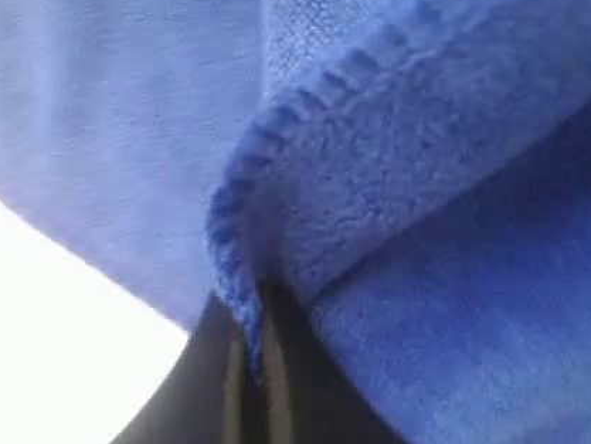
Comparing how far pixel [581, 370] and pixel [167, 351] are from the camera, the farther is pixel [167, 351].
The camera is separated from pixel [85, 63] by fourteen centimetres.
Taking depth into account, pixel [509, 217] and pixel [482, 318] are two centimetres apart.
